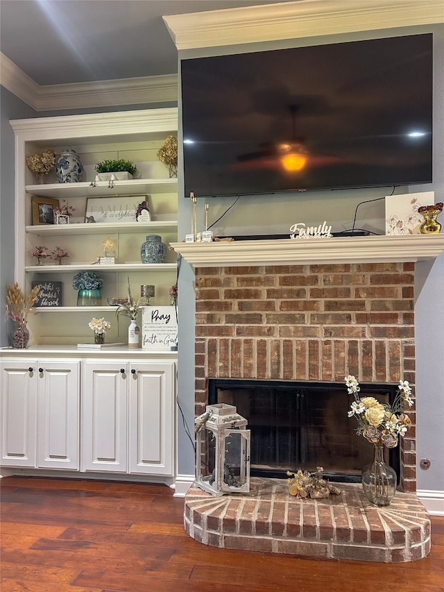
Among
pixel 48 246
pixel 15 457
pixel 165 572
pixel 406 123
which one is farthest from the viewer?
pixel 48 246

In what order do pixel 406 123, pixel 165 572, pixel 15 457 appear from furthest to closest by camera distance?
1. pixel 15 457
2. pixel 406 123
3. pixel 165 572

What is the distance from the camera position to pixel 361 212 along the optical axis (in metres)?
2.38

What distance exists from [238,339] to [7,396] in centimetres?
165

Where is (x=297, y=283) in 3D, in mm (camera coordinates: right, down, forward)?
(431, -72, 2408)

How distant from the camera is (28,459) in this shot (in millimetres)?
2791

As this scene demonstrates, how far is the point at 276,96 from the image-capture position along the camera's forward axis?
2.34 metres

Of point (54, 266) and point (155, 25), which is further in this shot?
point (54, 266)

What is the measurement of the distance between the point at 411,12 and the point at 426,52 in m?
0.29

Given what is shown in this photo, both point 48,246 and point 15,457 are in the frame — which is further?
point 48,246

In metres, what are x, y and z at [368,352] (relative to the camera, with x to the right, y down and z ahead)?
(0.81, 0.31, 2.32)

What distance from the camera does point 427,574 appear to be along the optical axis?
1.77 meters

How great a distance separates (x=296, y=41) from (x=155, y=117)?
3.35 feet

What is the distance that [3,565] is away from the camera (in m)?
1.86

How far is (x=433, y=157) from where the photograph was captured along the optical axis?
2.32 metres

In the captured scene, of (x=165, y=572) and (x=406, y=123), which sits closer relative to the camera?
(x=165, y=572)

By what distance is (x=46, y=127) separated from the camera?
3.04m

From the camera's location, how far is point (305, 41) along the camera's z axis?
7.92 feet

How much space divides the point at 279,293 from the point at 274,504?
1.11 metres

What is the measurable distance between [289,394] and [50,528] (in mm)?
1455

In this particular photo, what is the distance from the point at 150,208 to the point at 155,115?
65cm

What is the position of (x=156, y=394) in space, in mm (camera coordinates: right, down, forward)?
(-411, 618, 2635)

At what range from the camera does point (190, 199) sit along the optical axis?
101 inches
